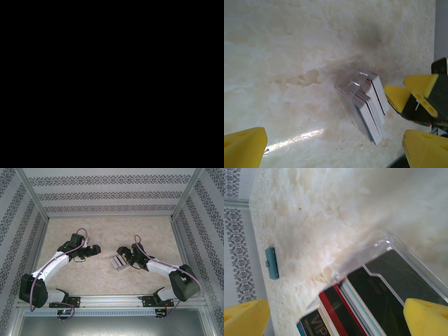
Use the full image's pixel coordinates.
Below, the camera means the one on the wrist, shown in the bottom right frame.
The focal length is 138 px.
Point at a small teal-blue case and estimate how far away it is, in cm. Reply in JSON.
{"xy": [272, 262], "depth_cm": 43.8}
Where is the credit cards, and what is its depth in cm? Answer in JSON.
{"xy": [339, 307], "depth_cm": 11.9}
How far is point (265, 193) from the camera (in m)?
0.45
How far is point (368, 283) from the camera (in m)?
0.11
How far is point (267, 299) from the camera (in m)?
0.65
